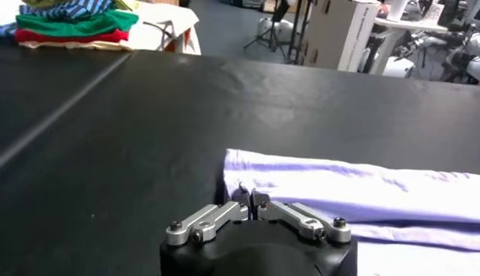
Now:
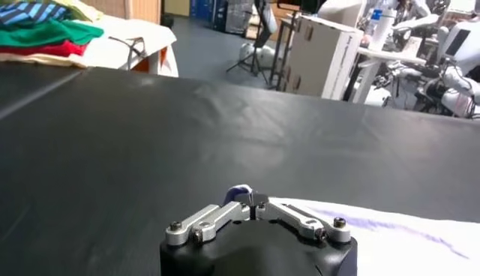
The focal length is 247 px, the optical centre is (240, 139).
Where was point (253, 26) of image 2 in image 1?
[270, 0]
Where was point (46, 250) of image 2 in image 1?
[145, 165]
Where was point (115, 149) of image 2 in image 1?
[170, 110]
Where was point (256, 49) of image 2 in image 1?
[274, 24]
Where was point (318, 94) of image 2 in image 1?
[334, 67]
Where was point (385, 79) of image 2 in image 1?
[407, 49]
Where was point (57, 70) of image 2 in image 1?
[111, 54]
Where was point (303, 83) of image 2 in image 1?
[320, 57]
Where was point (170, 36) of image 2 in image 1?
[193, 17]
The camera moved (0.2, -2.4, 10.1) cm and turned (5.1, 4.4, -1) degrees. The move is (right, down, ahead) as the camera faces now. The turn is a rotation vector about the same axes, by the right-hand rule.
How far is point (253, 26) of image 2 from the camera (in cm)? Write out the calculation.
Match in image 1: (270, 0)
Lens distortion: small
With the camera's turn undone = (270, 0) rotated by (-5.1, -4.4, 1) degrees = (252, 29)
Shift in y = 29 - 26 = 3 px, too small to triangulate
Estimated depth ≈ 544.1 cm
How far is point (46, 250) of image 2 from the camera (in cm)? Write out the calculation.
Match in image 1: (145, 165)
Lens distortion: small
With the camera's turn undone = (145, 165) rotated by (-5.1, -4.4, 1) degrees = (120, 187)
Shift in x = 120 - 46 = 74 px
Pixels from centre = 120 - 240 = -120 px
Depth = (focal length * move right - pixels from centre * move ahead) / shift = (247 * 0.2 - (-120) * 10.1) / 74 = (49.4 - (-1212)) / 74 = 1261.4 / 74 = 17.0 cm
